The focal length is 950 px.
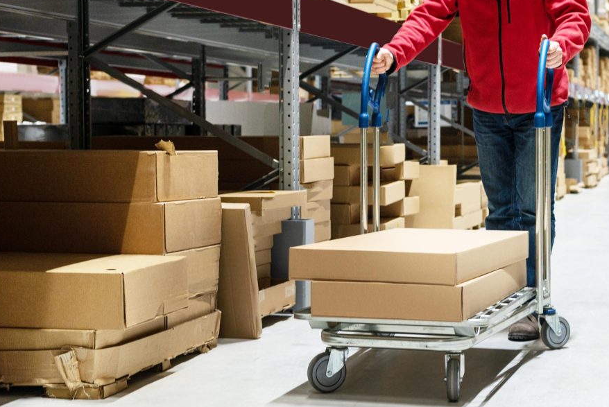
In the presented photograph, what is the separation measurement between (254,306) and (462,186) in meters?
3.55

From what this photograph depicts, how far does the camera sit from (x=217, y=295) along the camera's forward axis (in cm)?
393

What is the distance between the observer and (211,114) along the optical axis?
33.8 ft

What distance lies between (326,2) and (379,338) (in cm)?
252

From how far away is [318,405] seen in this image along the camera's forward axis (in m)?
2.85

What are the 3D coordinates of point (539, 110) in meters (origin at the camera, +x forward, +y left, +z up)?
(3.35, -0.83, 0.33)

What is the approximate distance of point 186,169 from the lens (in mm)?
3586

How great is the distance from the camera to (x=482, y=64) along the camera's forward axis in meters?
3.80

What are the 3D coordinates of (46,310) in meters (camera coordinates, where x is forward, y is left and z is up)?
(2.99, 0.81, -0.34)

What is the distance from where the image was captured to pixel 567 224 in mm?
8841

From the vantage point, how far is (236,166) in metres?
5.12

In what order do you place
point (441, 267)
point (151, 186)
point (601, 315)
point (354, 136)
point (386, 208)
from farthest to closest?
1. point (354, 136)
2. point (386, 208)
3. point (601, 315)
4. point (151, 186)
5. point (441, 267)

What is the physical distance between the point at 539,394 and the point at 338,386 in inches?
25.0

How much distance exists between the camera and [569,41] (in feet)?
11.1

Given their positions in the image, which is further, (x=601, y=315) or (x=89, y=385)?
(x=601, y=315)

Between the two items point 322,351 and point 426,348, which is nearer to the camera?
point 426,348

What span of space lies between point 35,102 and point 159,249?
6.63m

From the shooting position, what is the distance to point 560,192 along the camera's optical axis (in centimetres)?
1256

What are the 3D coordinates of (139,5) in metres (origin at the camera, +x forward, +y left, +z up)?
(4.89, 0.84, 1.01)

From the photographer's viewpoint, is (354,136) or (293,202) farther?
(354,136)

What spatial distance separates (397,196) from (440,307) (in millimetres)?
3066

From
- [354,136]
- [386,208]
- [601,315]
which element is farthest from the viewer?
[354,136]

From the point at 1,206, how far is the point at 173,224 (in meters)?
0.66
